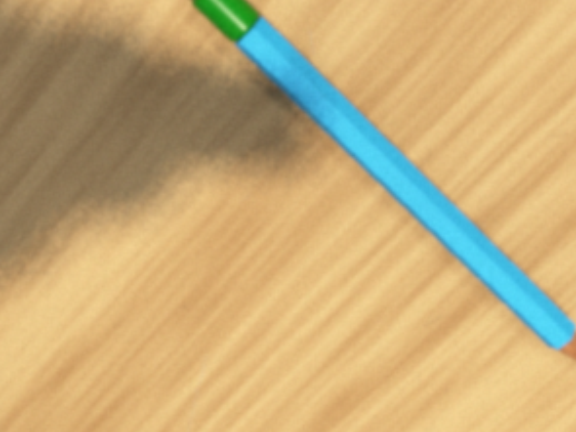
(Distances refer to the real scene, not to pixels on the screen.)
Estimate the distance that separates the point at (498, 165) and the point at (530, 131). Roughly 1.0 cm.
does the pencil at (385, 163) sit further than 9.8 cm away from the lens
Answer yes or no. Yes.
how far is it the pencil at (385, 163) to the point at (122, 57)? Somewhere around 5.9 cm.
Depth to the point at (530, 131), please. The depth is 23.9 cm.
